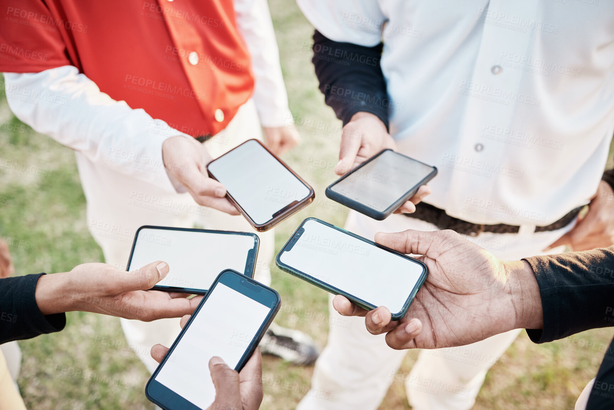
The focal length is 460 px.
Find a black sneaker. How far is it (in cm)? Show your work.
Position in the image: (289, 345)
Opposite edges: (263, 336), (317, 355)
Size in pixels = sqrt((317 - 263)^2 + (355 - 336)^2) = 57 px
Actual size ≈ 9.8 cm
Depth = focal length * actual size / size in pixels = 460 * 9.8 / 57 = 79.1 cm
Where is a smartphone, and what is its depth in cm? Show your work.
Position in the image: (352, 267)
Opposite edges: (286, 242), (417, 290)
Size in pixels = sqrt((417 - 286)^2 + (290 - 242)^2) = 140 px
Actual size ≈ 14.5 cm
Depth = focal length * actual size / size in pixels = 460 * 14.5 / 140 = 47.6 cm
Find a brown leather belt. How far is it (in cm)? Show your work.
Position in the image: (477, 228)
Opposite edges: (404, 214), (570, 222)
Size in pixels = sqrt((570 - 404)^2 + (222 - 214)^2) = 166 px
Actual size ≈ 19.1 cm
Depth = focal length * actual size / size in pixels = 460 * 19.1 / 166 = 52.9 cm
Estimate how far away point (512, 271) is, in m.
0.439
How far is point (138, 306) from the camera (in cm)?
45.0
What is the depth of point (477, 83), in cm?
44.9
